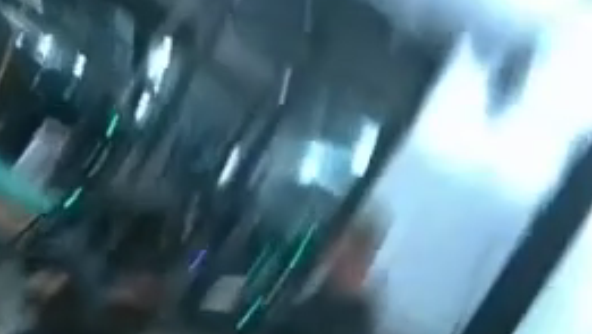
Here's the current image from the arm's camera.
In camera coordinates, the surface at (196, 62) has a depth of 3.71 metres.
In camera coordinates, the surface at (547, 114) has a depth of 3.73 metres.
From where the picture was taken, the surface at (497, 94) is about 3.72 metres away.
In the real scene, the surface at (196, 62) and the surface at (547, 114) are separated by 1.68 metres, point to point.
